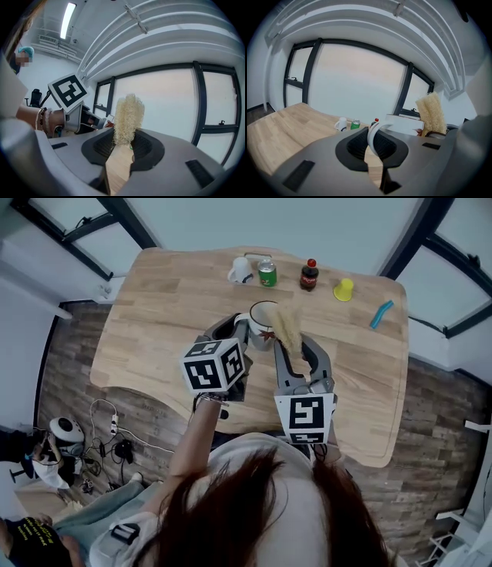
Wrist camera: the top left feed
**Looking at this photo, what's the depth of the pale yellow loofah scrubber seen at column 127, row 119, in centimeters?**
Roughly 9.9 centimeters.

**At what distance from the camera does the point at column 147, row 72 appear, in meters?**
Roughly 0.946 meters.

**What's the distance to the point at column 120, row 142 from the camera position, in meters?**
Roughly 0.084 meters.

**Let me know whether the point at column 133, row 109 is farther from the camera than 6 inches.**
No.

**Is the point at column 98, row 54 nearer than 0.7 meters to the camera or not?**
No.

